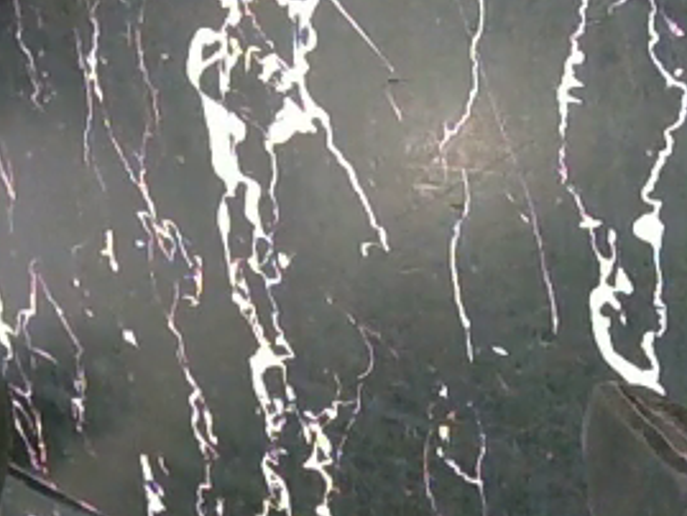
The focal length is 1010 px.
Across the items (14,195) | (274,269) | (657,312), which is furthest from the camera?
(14,195)

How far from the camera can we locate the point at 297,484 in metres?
0.345

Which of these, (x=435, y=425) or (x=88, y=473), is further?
(x=88, y=473)

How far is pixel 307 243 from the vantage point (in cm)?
30.6

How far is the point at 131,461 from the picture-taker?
0.413 meters

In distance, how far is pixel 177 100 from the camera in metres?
0.326

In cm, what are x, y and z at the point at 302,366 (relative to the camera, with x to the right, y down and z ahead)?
(-1.3, 3.5, 32.5)

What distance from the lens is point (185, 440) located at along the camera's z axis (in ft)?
1.255

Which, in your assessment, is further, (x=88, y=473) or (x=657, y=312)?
(x=88, y=473)

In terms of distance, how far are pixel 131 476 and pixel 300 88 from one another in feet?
0.667

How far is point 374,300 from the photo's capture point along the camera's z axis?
0.967 ft

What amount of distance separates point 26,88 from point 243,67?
12.0cm

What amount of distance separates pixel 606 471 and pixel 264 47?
0.192 meters

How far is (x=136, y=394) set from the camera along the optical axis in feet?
1.293

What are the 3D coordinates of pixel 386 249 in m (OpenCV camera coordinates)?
(0.012, -0.002, 0.286)

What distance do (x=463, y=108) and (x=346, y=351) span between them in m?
0.091

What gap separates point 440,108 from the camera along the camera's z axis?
26.0cm

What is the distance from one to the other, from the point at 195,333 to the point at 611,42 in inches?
7.46

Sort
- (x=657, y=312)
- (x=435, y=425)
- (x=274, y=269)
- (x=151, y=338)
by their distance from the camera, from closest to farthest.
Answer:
1. (x=657, y=312)
2. (x=435, y=425)
3. (x=274, y=269)
4. (x=151, y=338)

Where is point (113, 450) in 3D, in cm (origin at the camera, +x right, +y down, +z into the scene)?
(-9.6, 8.1, 41.9)

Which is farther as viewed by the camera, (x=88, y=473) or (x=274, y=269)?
(x=88, y=473)

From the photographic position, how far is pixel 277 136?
0.301 metres

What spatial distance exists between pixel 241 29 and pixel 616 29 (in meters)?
0.119
